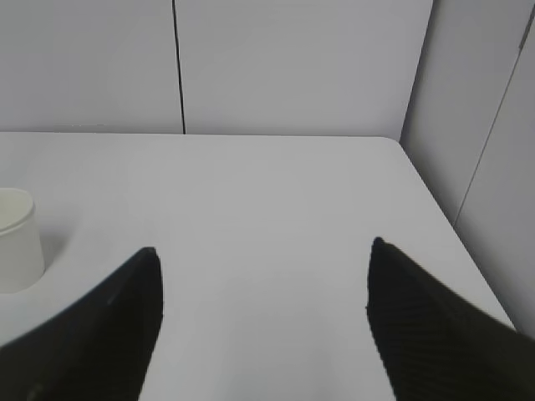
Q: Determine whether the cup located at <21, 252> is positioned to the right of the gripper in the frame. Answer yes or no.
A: no
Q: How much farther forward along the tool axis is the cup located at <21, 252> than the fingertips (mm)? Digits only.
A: 229
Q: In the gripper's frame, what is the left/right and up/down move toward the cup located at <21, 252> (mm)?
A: 222 left, 142 down
